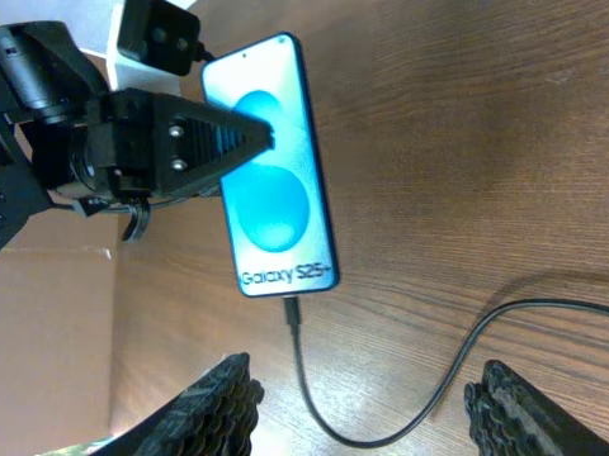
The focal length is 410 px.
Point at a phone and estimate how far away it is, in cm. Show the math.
Pixel: (254, 80)
Opposite edges: (248, 46), (290, 292)
Span in pixels = √((290 − 248)² + (292 − 46)²) = 250 px
Real span ≈ 15.5 cm
Depth = focal length × real span ÷ span in pixels = 410 × 15.5 ÷ 250 = 25.4 cm
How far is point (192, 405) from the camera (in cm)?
6.8
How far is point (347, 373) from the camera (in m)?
0.363
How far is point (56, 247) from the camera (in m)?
0.810
